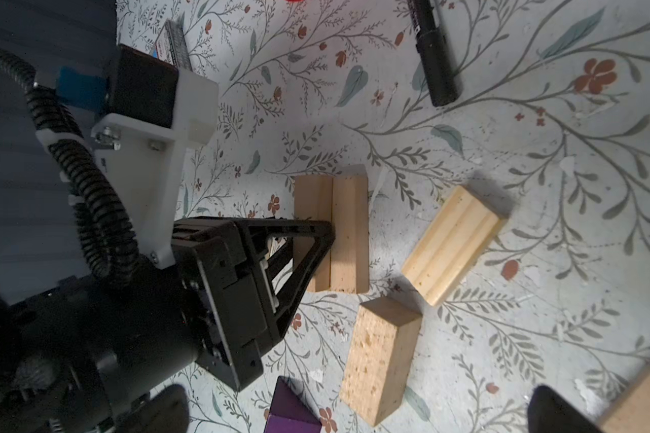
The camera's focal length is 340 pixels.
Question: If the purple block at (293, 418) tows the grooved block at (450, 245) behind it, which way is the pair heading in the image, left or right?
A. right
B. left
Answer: B

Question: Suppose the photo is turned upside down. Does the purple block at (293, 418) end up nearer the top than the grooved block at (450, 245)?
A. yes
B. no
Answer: A

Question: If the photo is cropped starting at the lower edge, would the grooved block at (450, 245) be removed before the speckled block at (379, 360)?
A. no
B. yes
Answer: A

